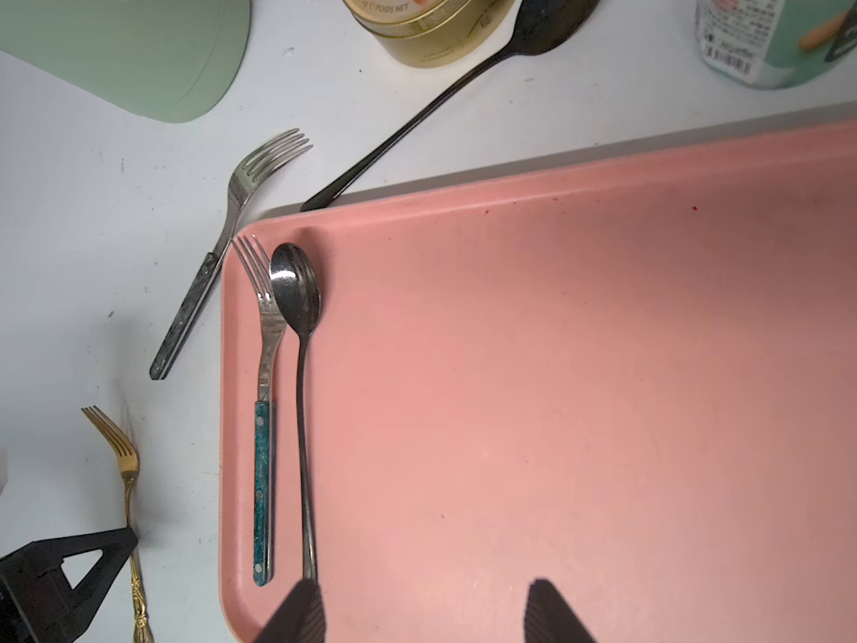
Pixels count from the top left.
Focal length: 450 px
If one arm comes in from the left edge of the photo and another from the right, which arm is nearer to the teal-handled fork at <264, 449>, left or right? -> Left.
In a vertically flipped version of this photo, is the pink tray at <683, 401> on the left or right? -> Right.
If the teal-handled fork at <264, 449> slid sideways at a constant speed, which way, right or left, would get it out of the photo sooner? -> Left.
